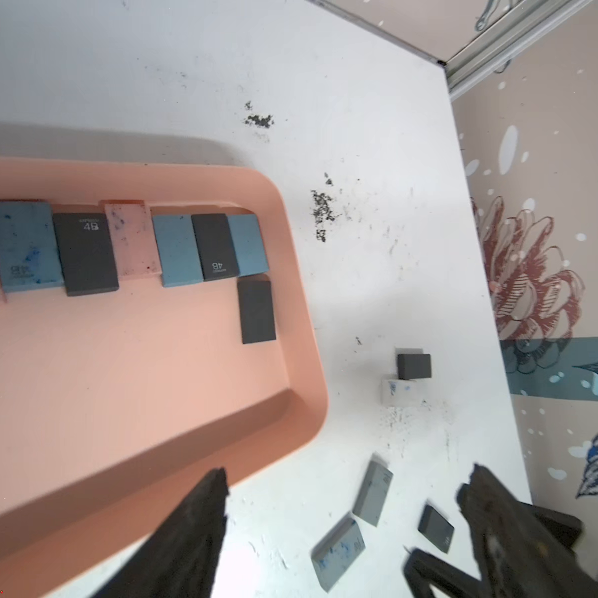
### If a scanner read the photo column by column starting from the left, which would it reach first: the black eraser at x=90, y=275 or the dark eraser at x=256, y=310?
the black eraser

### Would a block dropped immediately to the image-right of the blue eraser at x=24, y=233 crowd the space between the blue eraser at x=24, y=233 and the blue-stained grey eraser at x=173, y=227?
yes

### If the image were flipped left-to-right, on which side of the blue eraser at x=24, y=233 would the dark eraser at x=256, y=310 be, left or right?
left

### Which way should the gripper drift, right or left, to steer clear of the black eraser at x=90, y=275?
right

